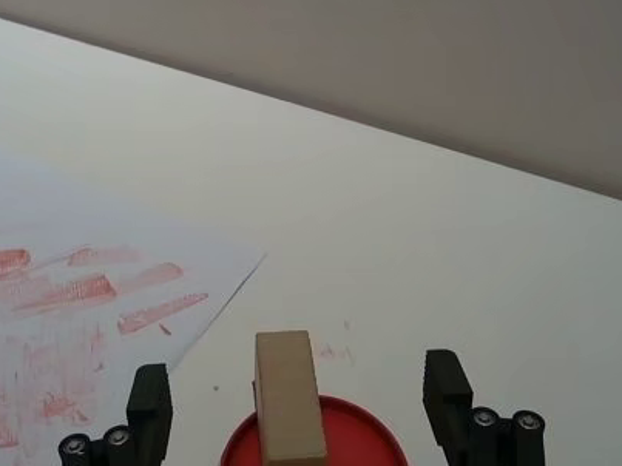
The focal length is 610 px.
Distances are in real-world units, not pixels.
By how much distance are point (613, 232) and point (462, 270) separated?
93 millimetres

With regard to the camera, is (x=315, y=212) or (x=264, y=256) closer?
(x=264, y=256)

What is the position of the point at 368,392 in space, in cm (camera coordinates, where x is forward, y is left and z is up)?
(24.0, -2.2, -6.2)

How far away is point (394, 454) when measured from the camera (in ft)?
0.684

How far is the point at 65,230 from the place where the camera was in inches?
11.60

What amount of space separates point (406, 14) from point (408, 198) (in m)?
0.119

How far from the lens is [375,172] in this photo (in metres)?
0.352

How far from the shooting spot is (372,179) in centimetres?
34.6

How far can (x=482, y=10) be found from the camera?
0.353 meters

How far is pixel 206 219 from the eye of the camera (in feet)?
1.014

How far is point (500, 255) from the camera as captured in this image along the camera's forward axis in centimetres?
30.7

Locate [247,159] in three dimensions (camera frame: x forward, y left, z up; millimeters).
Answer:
(352, 37, 43)

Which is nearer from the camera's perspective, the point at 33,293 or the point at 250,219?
the point at 33,293

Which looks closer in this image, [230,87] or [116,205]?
[116,205]

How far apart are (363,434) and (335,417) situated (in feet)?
0.037

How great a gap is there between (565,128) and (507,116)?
1.38 inches

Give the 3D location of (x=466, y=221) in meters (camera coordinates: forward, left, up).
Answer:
(0.324, -0.082, 0.006)

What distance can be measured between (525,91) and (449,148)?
2.35 inches

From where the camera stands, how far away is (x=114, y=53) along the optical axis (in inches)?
17.63

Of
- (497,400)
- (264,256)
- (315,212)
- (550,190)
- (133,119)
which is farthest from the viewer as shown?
(133,119)

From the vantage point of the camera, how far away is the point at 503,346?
0.265 meters

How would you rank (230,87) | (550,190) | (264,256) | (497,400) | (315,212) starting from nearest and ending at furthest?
(497,400) < (264,256) < (315,212) < (550,190) < (230,87)

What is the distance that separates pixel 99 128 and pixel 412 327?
0.742ft
